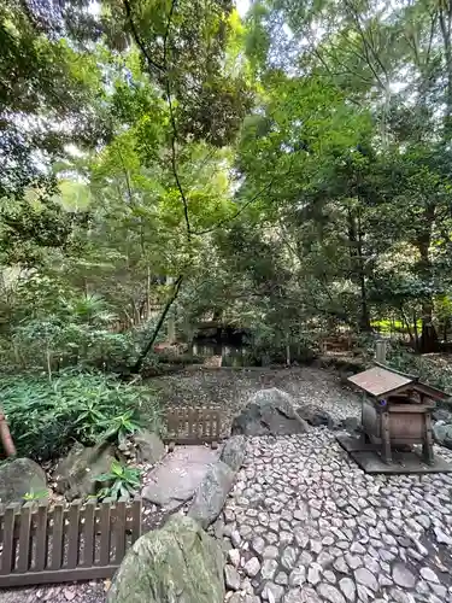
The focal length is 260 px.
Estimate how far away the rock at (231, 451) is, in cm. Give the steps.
Edge pixels: (242, 436), (227, 466)
True span: about 32.4 cm
Span in the image = sqrt((242 - 227)^2 + (466 - 436)^2) = 34 px
Distance from the camera = focal length * true span / span in the image = 260 * 32.4 / 34 = 247.8 cm
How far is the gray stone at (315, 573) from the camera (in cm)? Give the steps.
Edge pixels: (316, 562), (312, 585)
True span: about 13.1 cm
Span in the image = sqrt((316 - 312)^2 + (585 - 562)^2) = 23 px
Distance from the camera = focal length * true span / span in the image = 260 * 13.1 / 23 = 148.1 cm
